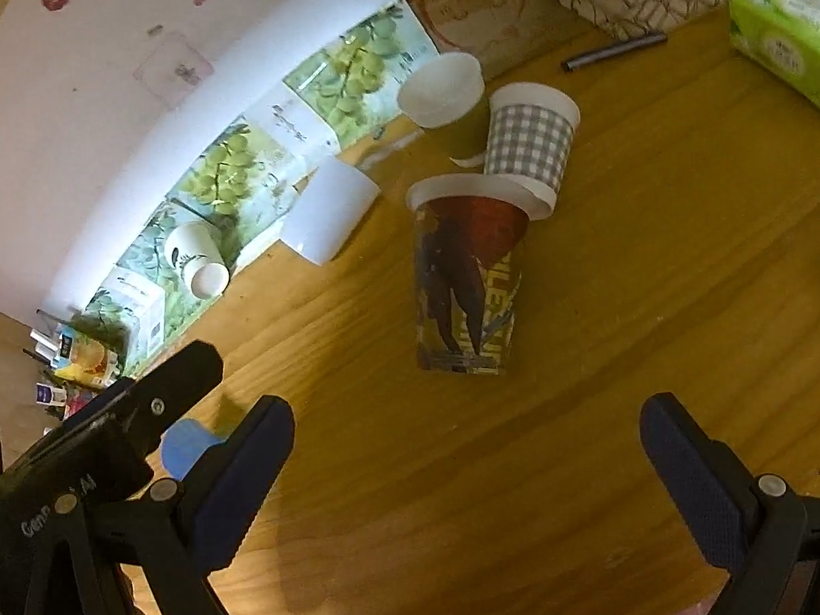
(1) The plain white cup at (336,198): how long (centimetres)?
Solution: 9.1
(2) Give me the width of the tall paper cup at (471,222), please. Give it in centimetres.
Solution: 6.4
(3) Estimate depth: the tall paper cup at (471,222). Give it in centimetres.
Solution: 24.3
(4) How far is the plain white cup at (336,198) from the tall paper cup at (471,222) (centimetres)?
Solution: 16.2
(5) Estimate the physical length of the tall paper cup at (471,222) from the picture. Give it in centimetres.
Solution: 11.6
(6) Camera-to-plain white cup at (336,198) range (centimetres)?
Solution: 34.8
